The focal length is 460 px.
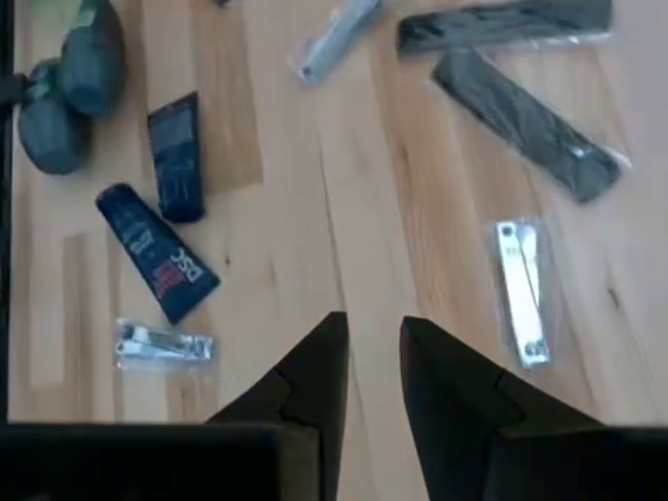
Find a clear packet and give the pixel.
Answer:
(521,294)

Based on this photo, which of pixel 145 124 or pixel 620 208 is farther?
pixel 145 124

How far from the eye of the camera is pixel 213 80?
0.346m

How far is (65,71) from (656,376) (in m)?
0.426

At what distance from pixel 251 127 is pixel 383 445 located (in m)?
0.229

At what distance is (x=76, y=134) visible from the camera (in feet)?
1.136

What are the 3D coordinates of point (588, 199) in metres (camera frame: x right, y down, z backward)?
(0.141, -0.028, -0.253)

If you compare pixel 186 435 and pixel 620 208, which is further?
pixel 620 208

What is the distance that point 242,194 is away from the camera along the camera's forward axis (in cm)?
31.9

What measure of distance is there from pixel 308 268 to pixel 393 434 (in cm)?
11.1

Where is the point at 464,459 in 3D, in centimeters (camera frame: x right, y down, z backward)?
(2.0, 3.1, -6.8)

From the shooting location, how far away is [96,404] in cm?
32.0

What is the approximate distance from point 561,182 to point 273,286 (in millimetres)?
184

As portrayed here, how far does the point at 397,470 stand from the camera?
25.5 centimetres

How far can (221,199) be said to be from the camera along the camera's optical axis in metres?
0.323

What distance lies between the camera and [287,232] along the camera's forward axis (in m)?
0.304

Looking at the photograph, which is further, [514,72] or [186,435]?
[514,72]

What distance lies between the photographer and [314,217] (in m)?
0.300
